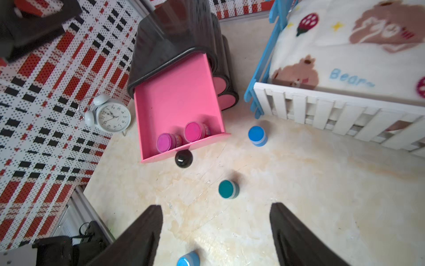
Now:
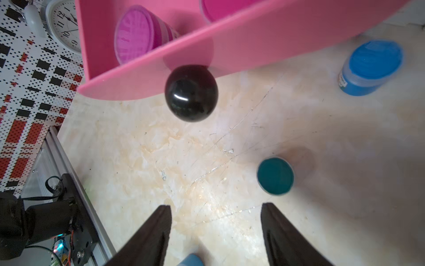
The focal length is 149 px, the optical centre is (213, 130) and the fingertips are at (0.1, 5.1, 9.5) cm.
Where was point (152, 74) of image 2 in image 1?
[170, 155]
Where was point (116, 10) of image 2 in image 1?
[153, 128]
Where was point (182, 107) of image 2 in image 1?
[181, 163]
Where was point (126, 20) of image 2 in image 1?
[160, 137]
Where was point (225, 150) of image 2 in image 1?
[205, 182]
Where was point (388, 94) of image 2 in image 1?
[270, 145]
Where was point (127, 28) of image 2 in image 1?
[162, 142]
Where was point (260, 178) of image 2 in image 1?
[221, 192]
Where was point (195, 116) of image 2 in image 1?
[185, 168]
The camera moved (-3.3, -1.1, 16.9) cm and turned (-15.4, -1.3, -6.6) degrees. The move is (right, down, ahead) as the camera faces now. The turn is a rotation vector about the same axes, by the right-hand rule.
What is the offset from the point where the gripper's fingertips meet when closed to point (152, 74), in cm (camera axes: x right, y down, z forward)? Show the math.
Match in image 1: (170, 155)
Lens distortion: small, but non-square pixels can throw off triangulation
Estimated depth ≈ 8.5 cm
Right of the camera ≈ -3.5 cm
Down from the camera ≈ -3.0 cm
Offset = (right, down, depth) - fingertips = (-3.5, -3.0, 8.5) - (0.1, 5.1, 9.5) = (-3.6, -8.1, -1.0) cm
Would the fingertips close on that exact spot? no
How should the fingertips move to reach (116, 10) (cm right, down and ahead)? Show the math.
Match in image 1: (153, 128)
Lens distortion: small, but non-square pixels can throw off triangulation
Estimated depth ≈ 12.7 cm
Right of the camera ≈ -8.3 cm
Down from the camera ≈ -9.6 cm
Offset = (right, down, depth) - fingertips = (-8.3, -9.6, 12.7) - (0.1, 5.1, 9.5) = (-8.4, -14.7, 3.2) cm
Would the fingertips close on that exact spot? no
